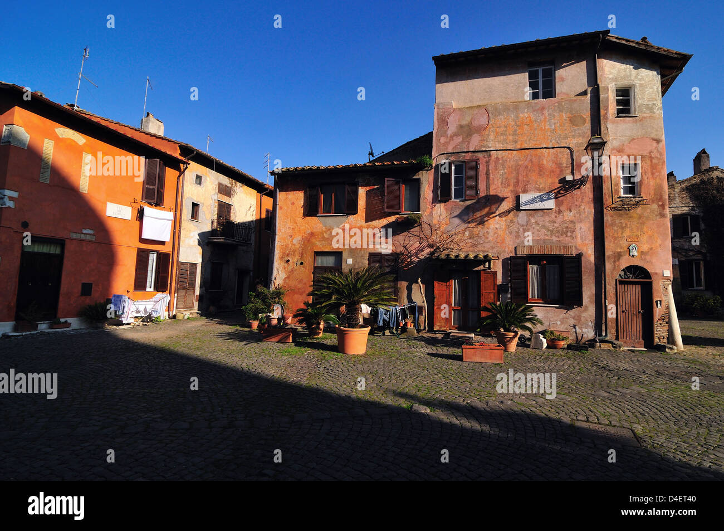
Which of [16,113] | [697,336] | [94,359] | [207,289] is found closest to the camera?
[94,359]

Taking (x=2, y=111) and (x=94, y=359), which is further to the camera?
(x=2, y=111)

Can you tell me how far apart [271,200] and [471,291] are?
16.2 meters

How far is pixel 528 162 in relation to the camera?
11.9 meters

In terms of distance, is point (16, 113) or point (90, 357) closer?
point (90, 357)

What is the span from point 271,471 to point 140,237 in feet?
46.5

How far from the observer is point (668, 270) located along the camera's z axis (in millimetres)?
10633

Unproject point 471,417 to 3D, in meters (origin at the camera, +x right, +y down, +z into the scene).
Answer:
(1.62, 2.23, 4.89)

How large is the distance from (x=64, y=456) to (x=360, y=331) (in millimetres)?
6188

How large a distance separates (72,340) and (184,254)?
7.06 meters

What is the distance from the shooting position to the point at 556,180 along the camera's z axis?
11.7 meters

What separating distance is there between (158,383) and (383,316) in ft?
24.1

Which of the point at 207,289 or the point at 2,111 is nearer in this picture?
the point at 2,111

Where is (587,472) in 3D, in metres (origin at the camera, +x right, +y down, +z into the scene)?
(2.34, 2.15, 3.44)

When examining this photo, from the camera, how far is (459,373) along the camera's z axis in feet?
24.1

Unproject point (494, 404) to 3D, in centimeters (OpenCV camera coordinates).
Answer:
(216, 227, 541)

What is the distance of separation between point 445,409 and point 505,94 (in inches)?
473

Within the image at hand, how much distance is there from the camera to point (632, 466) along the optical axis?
3.60 m

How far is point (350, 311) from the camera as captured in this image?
9.35 m

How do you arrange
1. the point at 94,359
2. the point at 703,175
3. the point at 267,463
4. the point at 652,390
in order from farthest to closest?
the point at 703,175 → the point at 94,359 → the point at 652,390 → the point at 267,463

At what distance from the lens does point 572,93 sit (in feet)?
39.0

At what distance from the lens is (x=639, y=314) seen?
428 inches

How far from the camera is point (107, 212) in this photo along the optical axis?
12.8 metres
